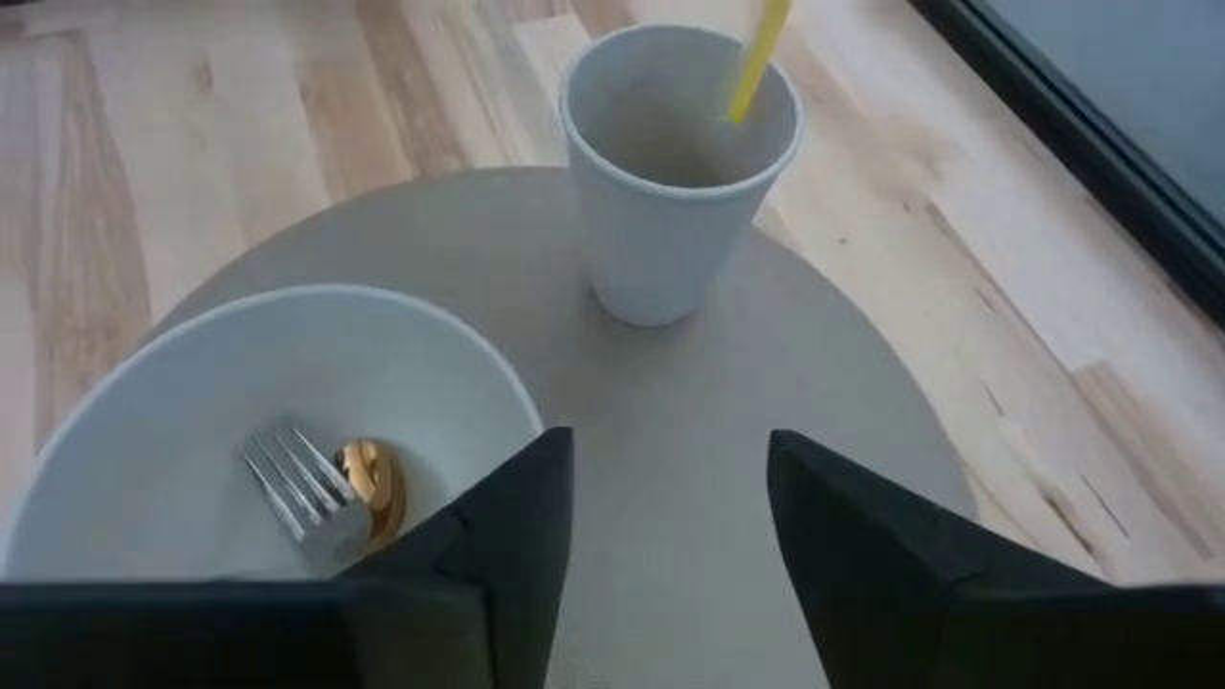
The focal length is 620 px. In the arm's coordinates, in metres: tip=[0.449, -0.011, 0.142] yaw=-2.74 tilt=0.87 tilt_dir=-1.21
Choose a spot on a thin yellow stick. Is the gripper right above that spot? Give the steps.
Thin yellow stick: pixel (751, 77)
Where the gripper would land: (620, 584)
Offset right in the picture ~ 0.038 m
Offset up in the picture ~ 0.151 m
Picture right, in the arm's axes = (cos(yaw), sin(yaw)) = (cos(-2.74), sin(-2.74)) = (-0.920, -0.391)
Picture up, in the arm's axes = (-sin(yaw), cos(yaw)) = (0.391, -0.920)
Move = offset right * picture right + offset up * picture up = 0.038 * (-0.920, -0.391) + 0.151 * (0.391, -0.920) = (0.024, -0.154) m
Target = tip + move = (0.449, -0.011) + (0.024, -0.154) = (0.473, -0.165) m
Length of the move = sqrt(0.024**2 + (-0.154)**2) = 0.156 m
Lined up (within 0.02 m)? 0.156 >= 0.02, so no
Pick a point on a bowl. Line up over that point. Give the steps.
Bowl: pixel (351, 360)
Where the gripper would land: (620, 584)
Offset right in the picture ~ -0.101 m
Offset up in the picture ~ 0.068 m
Picture right, in the arm's axes = (cos(yaw), sin(yaw)) = (cos(-2.74), sin(-2.74)) = (-0.920, -0.391)
Picture up, in the arm's axes = (-sin(yaw), cos(yaw)) = (0.391, -0.920)
Move = offset right * picture right + offset up * picture up = -0.101 * (-0.920, -0.391) + 0.068 * (0.391, -0.920) = (0.120, -0.023) m
Target = tip + move = (0.449, -0.011) + (0.120, -0.023) = (0.569, -0.034) m
Length of the move = sqrt(0.120**2 + (-0.023)**2) = 0.122 m
Lined up to begin with (within 0.02 m)? 0.122 >= 0.02, so no
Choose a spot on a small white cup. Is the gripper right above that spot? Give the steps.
Small white cup: pixel (674, 169)
Where the gripper would land: (620, 584)
Offset right in the picture ~ 0.019 m
Offset up in the picture ~ 0.158 m
Picture right, in the arm's axes = (cos(yaw), sin(yaw)) = (cos(-2.74), sin(-2.74)) = (-0.920, -0.391)
Picture up, in the arm's axes = (-sin(yaw), cos(yaw)) = (0.391, -0.920)
Move = offset right * picture right + offset up * picture up = 0.019 * (-0.920, -0.391) + 0.158 * (0.391, -0.920) = (0.044, -0.153) m
Target = tip + move = (0.449, -0.011) + (0.044, -0.153) = (0.493, -0.164) m
Length of the move = sqrt(0.044**2 + (-0.153)**2) = 0.159 m
Lined up (within 0.02 m)? 0.159 >= 0.02, so no
